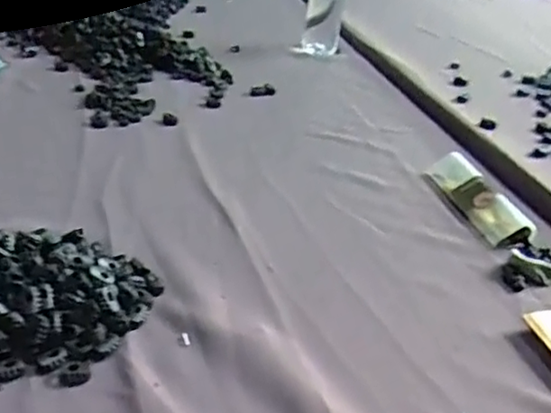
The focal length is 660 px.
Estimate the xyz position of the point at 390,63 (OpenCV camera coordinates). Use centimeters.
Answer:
(18.9, -23.7, 110.7)

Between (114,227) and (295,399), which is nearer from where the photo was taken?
(295,399)

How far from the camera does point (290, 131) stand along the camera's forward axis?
0.866 m

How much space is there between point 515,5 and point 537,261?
1.137m

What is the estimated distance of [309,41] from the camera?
117.8 centimetres

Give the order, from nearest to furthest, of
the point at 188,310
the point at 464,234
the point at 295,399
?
the point at 295,399, the point at 188,310, the point at 464,234

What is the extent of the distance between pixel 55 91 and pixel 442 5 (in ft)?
3.405

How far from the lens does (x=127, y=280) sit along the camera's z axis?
21.51 inches

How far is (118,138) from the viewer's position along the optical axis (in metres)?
0.816

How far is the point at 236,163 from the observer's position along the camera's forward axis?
0.779m

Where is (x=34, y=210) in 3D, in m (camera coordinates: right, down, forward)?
(-0.243, 0.004, 0.652)

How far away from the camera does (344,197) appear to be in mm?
742

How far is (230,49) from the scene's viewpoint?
114.7cm

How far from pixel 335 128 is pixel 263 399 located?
0.495 m

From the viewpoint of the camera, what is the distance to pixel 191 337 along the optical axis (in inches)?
20.39

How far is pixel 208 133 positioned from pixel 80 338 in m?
0.408

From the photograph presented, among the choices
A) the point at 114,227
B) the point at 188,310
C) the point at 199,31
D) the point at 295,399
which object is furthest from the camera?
the point at 199,31

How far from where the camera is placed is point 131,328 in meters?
0.519

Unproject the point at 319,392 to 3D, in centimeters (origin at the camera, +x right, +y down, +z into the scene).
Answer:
(3.2, 13.5, 48.0)

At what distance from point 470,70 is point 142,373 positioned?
32.03 inches

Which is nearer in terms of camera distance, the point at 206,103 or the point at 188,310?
the point at 188,310

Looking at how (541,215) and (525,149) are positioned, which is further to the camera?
(525,149)

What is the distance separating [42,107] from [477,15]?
107.0cm
